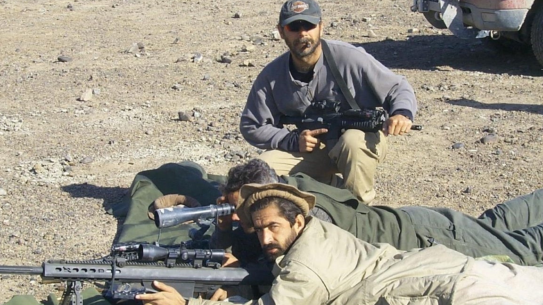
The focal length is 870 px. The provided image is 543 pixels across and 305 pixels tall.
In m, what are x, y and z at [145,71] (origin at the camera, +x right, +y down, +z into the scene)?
(-1.43, -0.92, 9.85)

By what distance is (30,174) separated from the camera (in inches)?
269

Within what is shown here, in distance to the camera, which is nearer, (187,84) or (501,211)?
(501,211)

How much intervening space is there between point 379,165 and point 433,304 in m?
3.34

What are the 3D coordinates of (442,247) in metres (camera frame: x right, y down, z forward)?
(0.75, 0.42, 3.82)

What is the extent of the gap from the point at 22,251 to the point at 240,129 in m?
1.60

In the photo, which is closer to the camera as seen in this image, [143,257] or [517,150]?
[143,257]

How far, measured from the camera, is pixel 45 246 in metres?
5.57

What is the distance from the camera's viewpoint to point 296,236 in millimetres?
3761

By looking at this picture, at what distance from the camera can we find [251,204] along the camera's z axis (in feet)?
12.5

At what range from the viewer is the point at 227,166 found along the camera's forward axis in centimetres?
686

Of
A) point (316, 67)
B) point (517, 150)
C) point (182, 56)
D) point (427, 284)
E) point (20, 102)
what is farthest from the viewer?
point (182, 56)

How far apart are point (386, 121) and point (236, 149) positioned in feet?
7.19

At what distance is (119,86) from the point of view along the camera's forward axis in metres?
9.25

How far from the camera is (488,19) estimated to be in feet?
30.1

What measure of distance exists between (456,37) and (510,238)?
711 cm

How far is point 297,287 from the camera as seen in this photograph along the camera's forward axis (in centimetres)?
352

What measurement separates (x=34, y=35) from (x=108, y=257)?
28.9ft

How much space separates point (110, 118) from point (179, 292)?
183 inches

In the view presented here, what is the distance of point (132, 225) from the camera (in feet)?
18.2

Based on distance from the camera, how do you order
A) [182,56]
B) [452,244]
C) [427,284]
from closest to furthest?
[427,284], [452,244], [182,56]

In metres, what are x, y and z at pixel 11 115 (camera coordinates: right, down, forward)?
(-2.51, -0.36, 8.39)

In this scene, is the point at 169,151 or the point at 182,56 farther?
the point at 182,56
